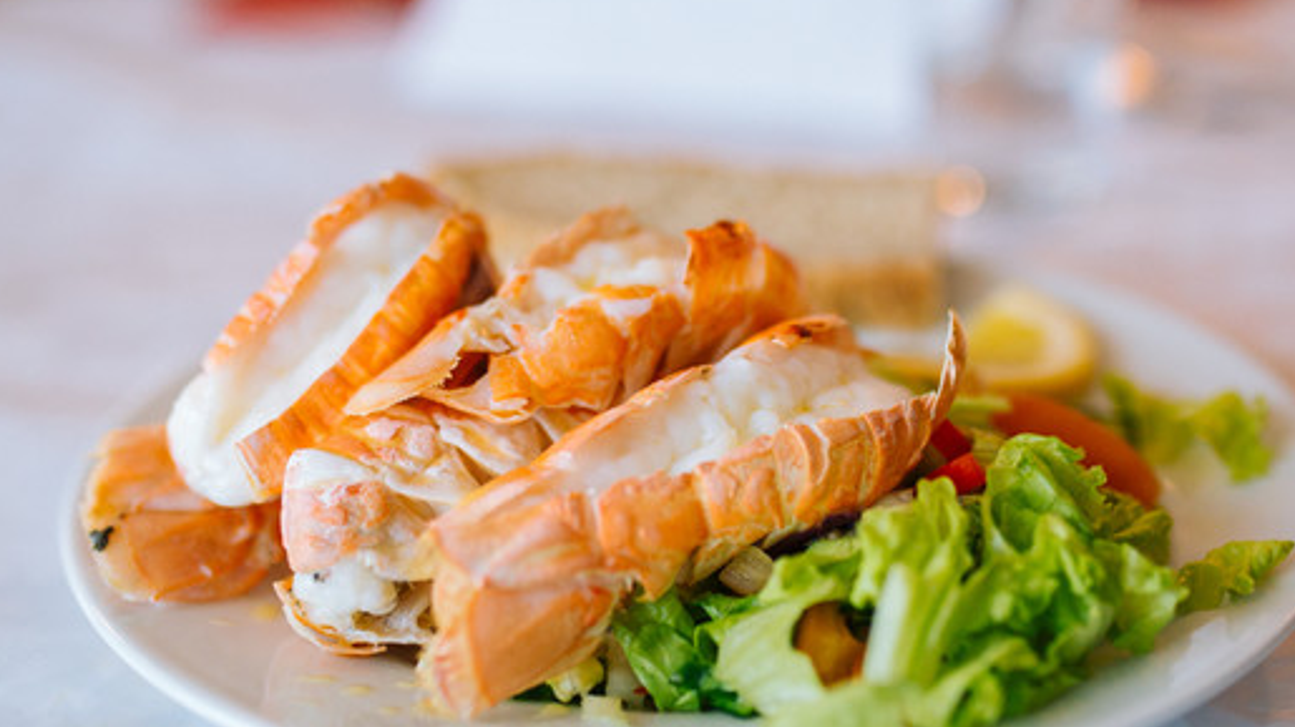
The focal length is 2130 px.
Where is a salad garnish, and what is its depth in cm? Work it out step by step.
Location: (951, 589)
Edge pixels: (554, 690), (1268, 459)
Size in pixels = sqrt((1268 - 554)**2 + (690 - 459)**2) = 750 px
Physical size ~ 14.9 cm
Distance from the camera = focal length * physical size / size in pixels = 2130 * 14.9 / 750 = 42.3 cm
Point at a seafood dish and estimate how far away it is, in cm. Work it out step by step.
Location: (652, 486)
Edge pixels: (109, 436), (1266, 567)
Size in pixels = sqrt((1266 - 109)**2 + (567 - 436)**2) = 1164 px
Physical size ~ 24.0 cm
Distance from the camera = focal length * physical size / size in pixels = 2130 * 24.0 / 1164 = 43.9 cm
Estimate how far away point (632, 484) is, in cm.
41.8
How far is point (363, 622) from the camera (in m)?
0.44
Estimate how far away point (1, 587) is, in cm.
53.6
